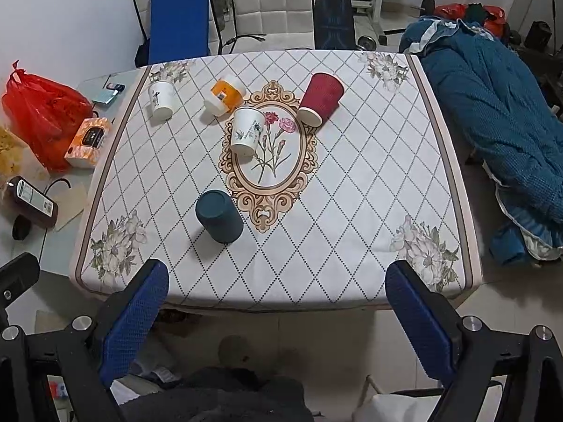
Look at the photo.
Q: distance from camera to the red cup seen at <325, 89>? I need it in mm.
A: 622 mm.
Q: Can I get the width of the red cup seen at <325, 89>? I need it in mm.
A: 80 mm.
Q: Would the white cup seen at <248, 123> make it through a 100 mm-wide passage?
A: Yep.
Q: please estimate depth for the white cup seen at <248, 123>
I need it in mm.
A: 603 mm.
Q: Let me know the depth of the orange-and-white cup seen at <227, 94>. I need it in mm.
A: 651 mm.
